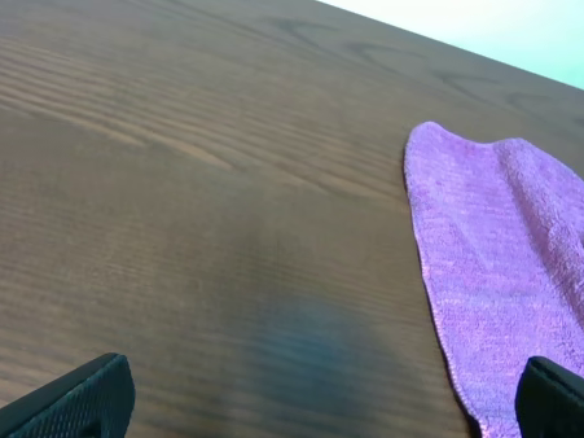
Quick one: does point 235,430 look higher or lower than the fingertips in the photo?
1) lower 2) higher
1
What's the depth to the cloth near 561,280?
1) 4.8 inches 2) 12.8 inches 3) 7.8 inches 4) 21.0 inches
2
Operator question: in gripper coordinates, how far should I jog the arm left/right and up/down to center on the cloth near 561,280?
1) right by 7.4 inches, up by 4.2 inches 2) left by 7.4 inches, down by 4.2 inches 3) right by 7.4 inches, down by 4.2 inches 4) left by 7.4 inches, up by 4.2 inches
3
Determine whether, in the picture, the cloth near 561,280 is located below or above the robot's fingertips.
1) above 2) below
1
